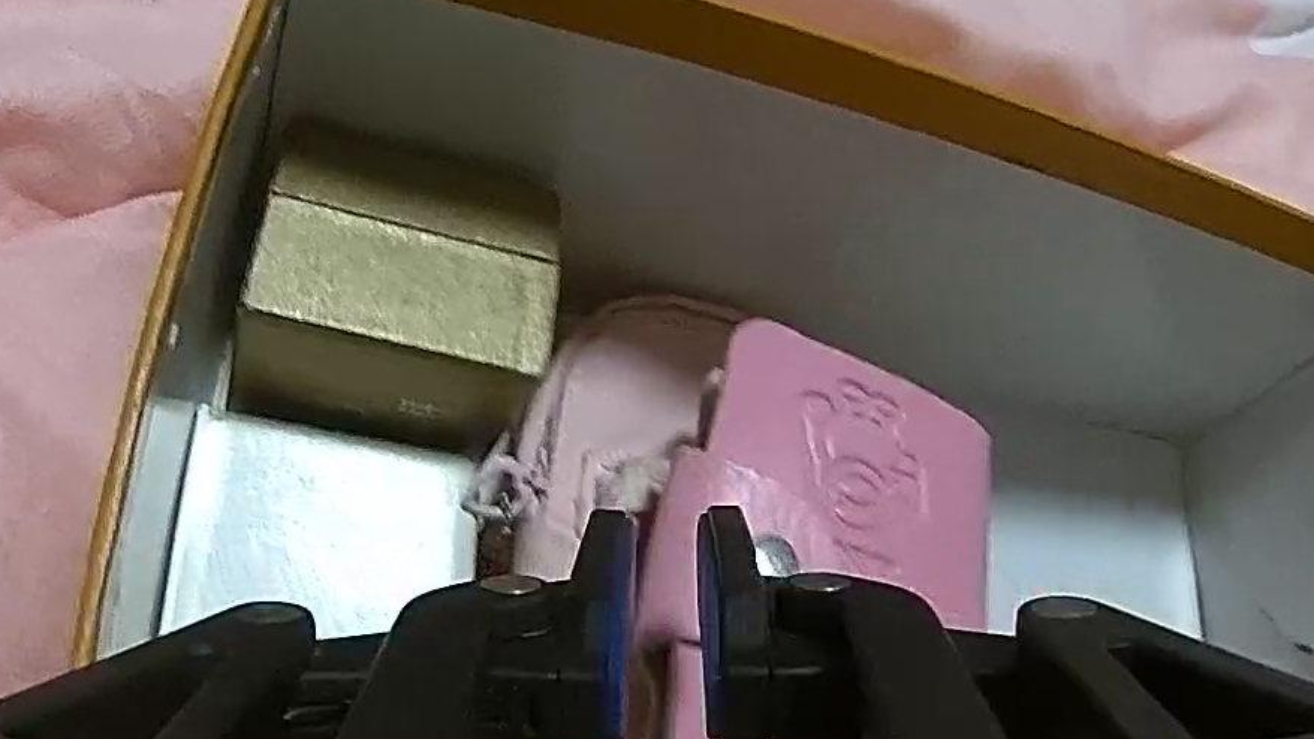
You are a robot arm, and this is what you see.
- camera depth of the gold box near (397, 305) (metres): 0.198
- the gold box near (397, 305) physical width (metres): 0.057
